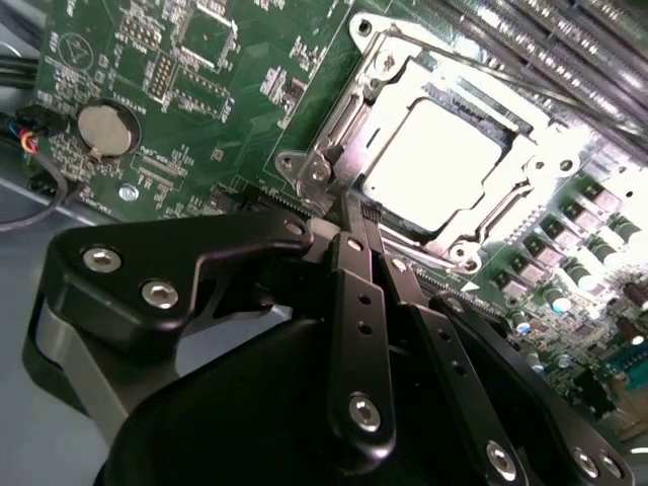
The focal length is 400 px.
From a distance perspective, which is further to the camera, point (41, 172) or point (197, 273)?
point (41, 172)

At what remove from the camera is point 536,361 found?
0.672 ft

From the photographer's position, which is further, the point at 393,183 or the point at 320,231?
the point at 393,183

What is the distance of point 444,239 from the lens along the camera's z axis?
0.551 ft

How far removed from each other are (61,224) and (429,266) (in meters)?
0.159

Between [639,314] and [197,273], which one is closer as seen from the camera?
[197,273]

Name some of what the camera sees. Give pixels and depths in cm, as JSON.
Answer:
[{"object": "coin battery", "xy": [106, 126], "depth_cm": 15.0}, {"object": "cpu cover", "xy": [527, 175], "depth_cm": 15.4}]

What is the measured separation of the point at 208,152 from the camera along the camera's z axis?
0.160 meters

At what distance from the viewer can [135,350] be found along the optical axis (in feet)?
0.224

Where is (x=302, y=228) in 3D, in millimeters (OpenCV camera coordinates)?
(-6, -4, 114)

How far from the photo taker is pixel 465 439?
0.067m

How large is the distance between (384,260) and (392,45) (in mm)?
72

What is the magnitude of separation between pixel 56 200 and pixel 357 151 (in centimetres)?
11.7

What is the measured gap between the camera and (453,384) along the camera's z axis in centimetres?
7.8

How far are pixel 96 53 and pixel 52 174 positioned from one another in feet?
0.159

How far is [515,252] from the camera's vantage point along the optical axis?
17.8 centimetres

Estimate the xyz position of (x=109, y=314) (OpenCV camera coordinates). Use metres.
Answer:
(-0.035, 0.012, 0.066)

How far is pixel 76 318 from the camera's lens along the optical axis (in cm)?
6.8
